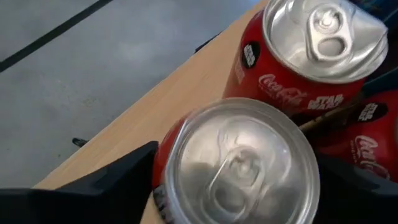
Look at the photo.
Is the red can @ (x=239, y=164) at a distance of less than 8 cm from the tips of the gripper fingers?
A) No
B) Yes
B) Yes
